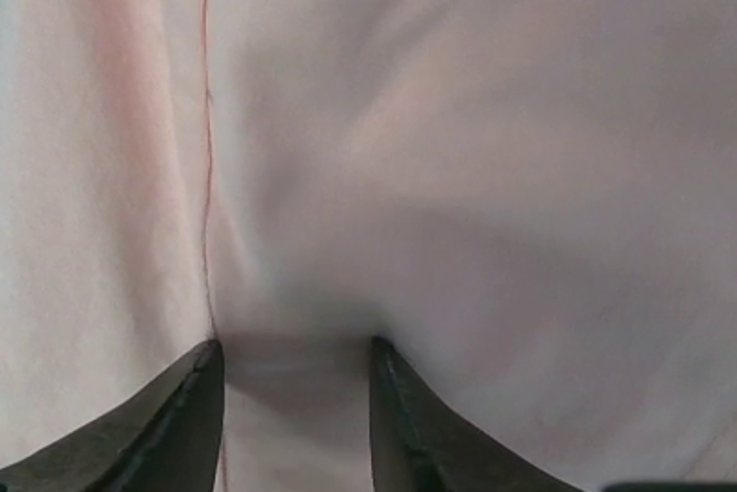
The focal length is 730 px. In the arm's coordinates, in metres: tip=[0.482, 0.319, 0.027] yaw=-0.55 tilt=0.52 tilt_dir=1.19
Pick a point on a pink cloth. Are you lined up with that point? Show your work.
Pink cloth: at (530, 103)
Where the gripper would land: (293, 357)
Gap right in the image ≈ 0.043 m
Gap up in the image ≈ 0.052 m
Image right, in the arm's axes = (cos(yaw), sin(yaw)) = (cos(-0.55), sin(-0.55)) = (0.853, -0.523)
Image up, in the arm's axes = (-sin(yaw), cos(yaw)) = (0.523, 0.853)
Move = gap right × image right + gap up × image up = 0.043 × (0.853, -0.523) + 0.052 × (0.523, 0.853) = (0.064, 0.022) m
Target = tip + move = (0.482, 0.319) + (0.064, 0.022) = (0.546, 0.341) m
Distance to move = √(0.064² + 0.022²) = 0.068 m
Lined up (within 0.02 m)? 0.068 ≥ 0.02, so no
